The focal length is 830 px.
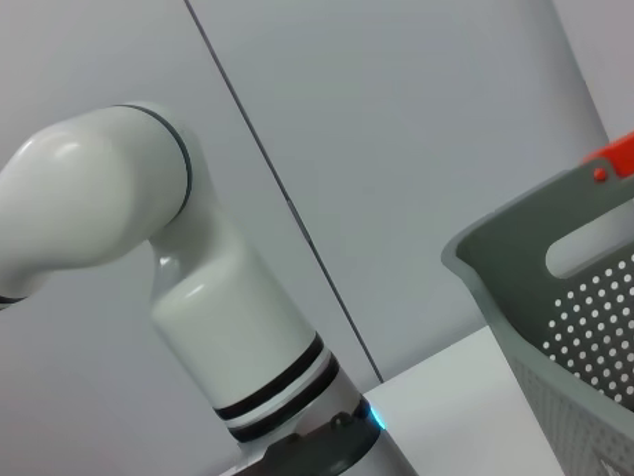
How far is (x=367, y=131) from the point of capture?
2.617ft

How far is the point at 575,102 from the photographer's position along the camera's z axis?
0.83 meters

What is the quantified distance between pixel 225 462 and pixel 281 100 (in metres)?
0.37

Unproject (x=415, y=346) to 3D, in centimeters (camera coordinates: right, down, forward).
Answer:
(10.0, 11.1, 85.8)

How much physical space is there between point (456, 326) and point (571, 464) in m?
0.37

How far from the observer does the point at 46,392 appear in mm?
804

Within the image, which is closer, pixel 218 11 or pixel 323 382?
pixel 323 382

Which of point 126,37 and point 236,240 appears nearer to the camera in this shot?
point 236,240

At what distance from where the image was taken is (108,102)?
749 millimetres

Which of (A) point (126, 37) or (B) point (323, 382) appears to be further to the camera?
(A) point (126, 37)

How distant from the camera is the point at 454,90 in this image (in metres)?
0.80

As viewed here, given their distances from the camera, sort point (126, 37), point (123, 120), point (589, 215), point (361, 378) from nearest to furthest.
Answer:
point (123, 120) → point (589, 215) → point (126, 37) → point (361, 378)

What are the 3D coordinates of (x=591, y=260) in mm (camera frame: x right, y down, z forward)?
(183, 15, 568)

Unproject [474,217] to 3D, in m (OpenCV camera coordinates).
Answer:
(0.156, -0.021, 0.838)

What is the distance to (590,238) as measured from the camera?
884 millimetres

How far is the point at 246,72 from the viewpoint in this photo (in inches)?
30.06

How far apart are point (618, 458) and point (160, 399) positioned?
0.53 meters

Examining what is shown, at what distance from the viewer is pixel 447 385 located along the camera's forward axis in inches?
30.21

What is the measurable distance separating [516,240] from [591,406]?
190mm

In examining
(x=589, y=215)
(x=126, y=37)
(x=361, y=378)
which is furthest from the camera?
(x=361, y=378)

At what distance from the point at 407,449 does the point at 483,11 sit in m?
0.40

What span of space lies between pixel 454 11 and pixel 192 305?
50.2 centimetres

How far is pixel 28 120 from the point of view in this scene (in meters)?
0.74
